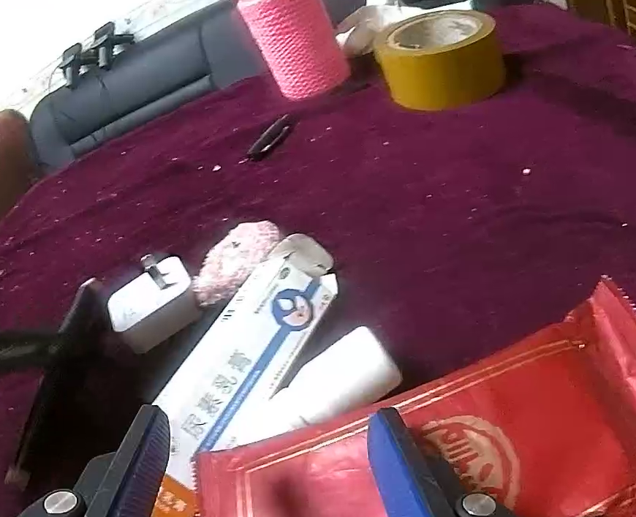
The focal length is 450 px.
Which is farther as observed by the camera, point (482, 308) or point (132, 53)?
point (132, 53)

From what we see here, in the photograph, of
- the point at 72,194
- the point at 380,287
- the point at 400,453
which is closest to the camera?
the point at 400,453

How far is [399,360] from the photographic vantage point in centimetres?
17.8

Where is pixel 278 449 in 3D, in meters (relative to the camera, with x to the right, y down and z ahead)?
(-0.012, 0.061, 0.134)

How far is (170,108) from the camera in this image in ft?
4.529

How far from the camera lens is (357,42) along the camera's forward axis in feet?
1.435

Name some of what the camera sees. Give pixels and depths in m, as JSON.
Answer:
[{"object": "pink knitted cylindrical holder", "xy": [296, 28], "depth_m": 0.394}, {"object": "white plug-in charger block", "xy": [153, 306], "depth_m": 0.224}, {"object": "white tube", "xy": [340, 372], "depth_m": 0.153}]

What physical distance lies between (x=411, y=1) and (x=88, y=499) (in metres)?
1.470

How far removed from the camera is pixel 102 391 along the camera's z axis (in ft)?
0.725

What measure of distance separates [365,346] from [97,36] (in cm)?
169.0

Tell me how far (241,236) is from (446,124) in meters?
0.179

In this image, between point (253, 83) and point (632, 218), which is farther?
point (253, 83)

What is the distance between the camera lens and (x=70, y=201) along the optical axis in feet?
1.686

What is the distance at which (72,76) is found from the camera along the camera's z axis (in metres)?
1.390

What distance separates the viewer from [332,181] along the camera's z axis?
0.305 meters

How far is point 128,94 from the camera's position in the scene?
4.442ft

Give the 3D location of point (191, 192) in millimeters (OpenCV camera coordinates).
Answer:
(-109, -58, 377)

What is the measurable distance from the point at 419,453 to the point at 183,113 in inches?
23.57
